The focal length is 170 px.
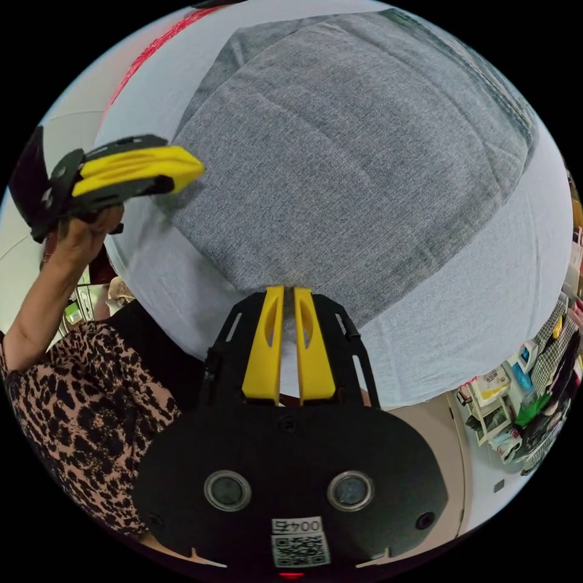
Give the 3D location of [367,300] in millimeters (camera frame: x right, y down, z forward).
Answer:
(80, 6, 162)

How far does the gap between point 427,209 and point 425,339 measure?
0.161m

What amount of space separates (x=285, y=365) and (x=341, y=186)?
24.5 cm

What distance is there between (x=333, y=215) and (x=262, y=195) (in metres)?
0.071

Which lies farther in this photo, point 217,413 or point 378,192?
point 378,192

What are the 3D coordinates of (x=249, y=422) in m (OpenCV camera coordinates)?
(-0.013, 0.042, 0.045)

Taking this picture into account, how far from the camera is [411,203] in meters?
0.112

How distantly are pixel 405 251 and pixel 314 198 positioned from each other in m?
0.097

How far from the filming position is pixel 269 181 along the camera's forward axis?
136 mm

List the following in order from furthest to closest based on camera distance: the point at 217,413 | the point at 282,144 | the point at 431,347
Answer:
the point at 431,347 > the point at 282,144 > the point at 217,413

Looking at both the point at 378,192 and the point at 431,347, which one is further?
the point at 431,347

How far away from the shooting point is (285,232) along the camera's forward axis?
0.509 feet

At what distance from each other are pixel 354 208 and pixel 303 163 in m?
0.060

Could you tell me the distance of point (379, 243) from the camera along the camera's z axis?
0.137 metres

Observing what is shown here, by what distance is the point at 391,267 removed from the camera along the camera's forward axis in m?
0.142

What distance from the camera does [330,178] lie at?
0.402ft

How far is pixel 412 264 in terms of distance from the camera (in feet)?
0.435

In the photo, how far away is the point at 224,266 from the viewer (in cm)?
18.9

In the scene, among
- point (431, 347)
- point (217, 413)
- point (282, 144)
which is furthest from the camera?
point (431, 347)

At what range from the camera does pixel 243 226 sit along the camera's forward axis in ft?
0.532

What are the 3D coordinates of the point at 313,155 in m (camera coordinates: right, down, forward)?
(0.021, -0.122, 0.115)

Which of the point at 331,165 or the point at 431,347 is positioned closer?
the point at 331,165

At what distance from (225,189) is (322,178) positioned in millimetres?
98
